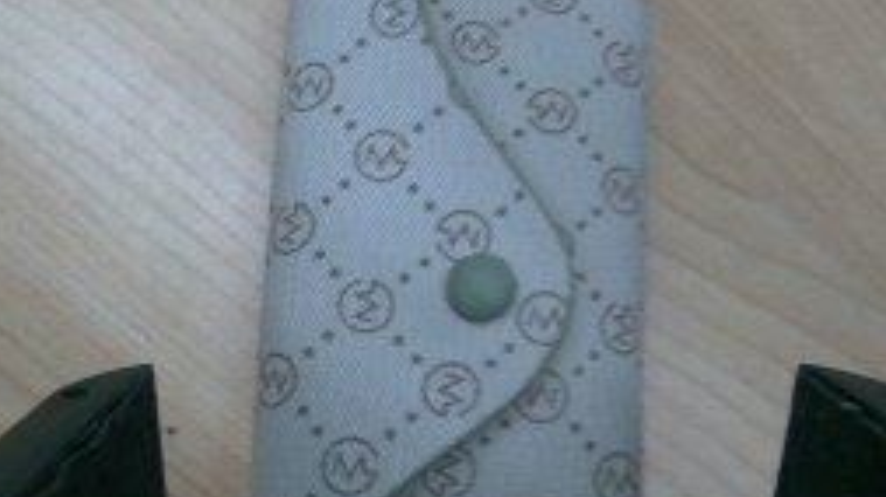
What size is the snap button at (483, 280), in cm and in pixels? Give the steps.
Physical size ≈ 1.0 cm
Opposite edges: (483, 253), (483, 320)
Apparent size = 320 − 253 = 67 px
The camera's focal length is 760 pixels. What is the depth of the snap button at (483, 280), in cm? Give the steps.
Depth = focal length × physical size / apparent size = 760 × 1.0 / 67 = 11.3 cm
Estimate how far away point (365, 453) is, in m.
0.11
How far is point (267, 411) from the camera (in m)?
0.12
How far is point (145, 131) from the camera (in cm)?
14.1
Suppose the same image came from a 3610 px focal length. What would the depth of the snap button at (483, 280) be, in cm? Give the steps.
Depth = focal length × physical size / apparent size = 3610 × 1.0 / 67 = 53.9 cm
